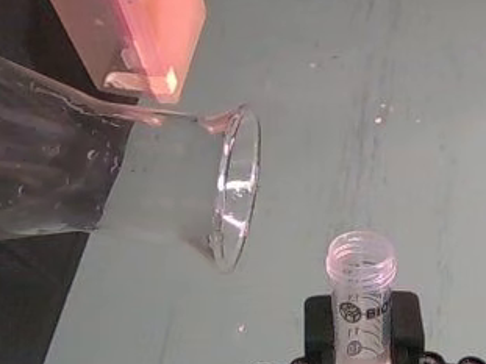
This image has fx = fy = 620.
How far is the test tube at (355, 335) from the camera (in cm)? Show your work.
Real size ≈ 1.3 cm
Endpoints: (335, 335), (389, 335)
Size in pixels = 389 − 335 = 54 px
Distance = focal length × real size ÷ size in pixels = 620 × 1.3 ÷ 54 = 14.9 cm
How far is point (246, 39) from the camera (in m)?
0.933
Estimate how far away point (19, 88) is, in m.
0.159
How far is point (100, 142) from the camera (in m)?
0.152
